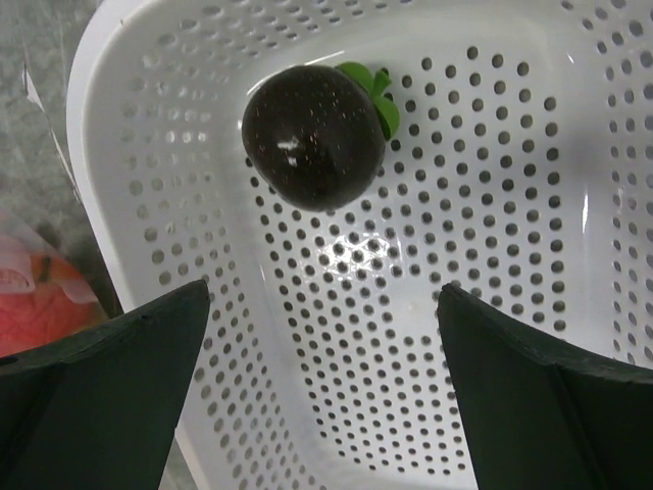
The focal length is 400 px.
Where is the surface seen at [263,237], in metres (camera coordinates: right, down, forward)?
(-0.044, -0.004, 0.250)

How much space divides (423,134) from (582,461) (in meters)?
0.168

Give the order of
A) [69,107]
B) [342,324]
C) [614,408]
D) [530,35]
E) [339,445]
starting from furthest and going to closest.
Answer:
1. [339,445]
2. [342,324]
3. [530,35]
4. [69,107]
5. [614,408]

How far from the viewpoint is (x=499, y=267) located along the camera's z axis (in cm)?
21.9

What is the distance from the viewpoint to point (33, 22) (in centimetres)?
24.5

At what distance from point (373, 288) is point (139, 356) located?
0.161 metres

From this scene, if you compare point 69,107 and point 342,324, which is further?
point 342,324

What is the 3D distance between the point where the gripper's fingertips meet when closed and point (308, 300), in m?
0.111

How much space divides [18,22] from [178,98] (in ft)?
0.489

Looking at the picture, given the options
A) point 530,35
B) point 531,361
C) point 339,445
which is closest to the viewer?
point 531,361

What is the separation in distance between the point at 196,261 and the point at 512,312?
17.9cm

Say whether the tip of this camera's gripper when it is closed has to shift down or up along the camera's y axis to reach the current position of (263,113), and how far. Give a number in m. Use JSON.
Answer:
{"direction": "up", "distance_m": 0.072}

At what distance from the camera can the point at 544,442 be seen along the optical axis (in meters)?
0.072

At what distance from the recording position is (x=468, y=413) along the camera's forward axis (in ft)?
0.373

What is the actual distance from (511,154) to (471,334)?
122mm

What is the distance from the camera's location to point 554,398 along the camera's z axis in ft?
0.227

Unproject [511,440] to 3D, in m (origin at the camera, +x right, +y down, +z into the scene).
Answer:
(0.038, 0.043, 0.086)

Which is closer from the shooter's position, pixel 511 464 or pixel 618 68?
pixel 511 464

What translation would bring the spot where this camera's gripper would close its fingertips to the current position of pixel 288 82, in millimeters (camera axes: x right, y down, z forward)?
(-13, -83, 11)

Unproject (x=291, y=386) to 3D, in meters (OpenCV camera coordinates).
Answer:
(-0.031, 0.101, 0.284)

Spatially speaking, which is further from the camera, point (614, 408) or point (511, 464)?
point (511, 464)

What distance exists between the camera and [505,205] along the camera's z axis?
208mm

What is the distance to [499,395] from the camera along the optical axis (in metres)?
0.092

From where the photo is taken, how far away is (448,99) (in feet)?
0.651

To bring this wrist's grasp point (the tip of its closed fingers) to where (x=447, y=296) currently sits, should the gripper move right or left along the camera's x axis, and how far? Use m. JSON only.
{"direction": "right", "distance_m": 0.043}

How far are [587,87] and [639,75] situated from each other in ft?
0.099

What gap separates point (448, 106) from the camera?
19.8cm
